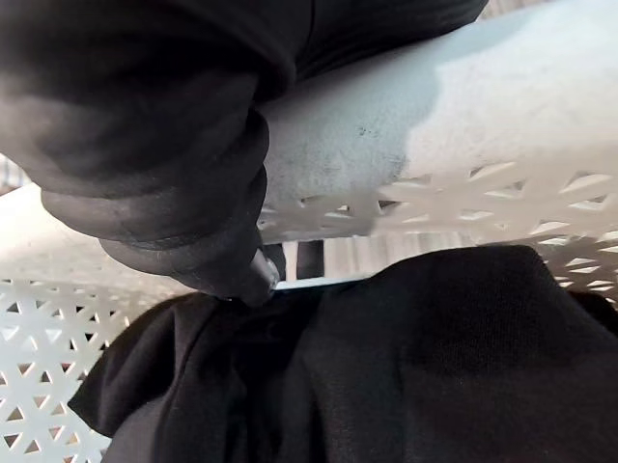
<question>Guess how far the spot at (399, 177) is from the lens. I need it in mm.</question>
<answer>about 78 millimetres</answer>
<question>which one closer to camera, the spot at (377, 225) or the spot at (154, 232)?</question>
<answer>the spot at (154, 232)</answer>
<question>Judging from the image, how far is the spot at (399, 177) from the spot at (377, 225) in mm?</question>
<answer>about 23 millimetres</answer>
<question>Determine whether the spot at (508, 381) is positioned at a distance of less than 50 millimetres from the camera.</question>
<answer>no</answer>
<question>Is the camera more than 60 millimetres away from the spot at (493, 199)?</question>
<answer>yes</answer>
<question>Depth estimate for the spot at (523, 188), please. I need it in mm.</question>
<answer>about 81 millimetres</answer>
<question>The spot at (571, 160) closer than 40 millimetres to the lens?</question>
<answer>no</answer>
